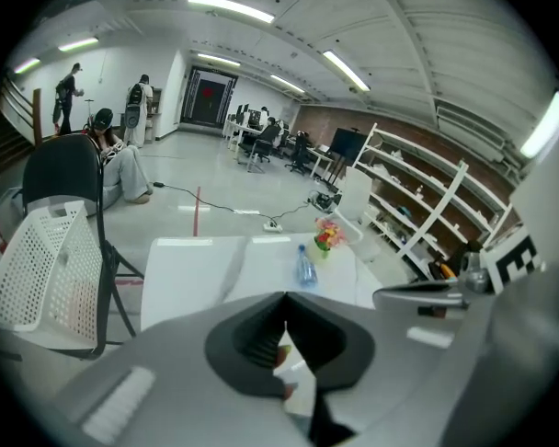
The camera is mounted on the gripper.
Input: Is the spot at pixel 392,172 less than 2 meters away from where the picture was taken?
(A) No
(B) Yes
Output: (A)
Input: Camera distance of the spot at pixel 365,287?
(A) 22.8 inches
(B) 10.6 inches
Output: (A)
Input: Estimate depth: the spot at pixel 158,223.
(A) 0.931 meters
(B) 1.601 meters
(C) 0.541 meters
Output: (A)
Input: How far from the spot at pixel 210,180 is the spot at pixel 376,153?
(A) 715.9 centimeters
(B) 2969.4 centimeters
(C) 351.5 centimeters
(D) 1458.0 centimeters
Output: (C)
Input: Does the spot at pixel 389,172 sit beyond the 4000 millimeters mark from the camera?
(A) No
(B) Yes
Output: (A)
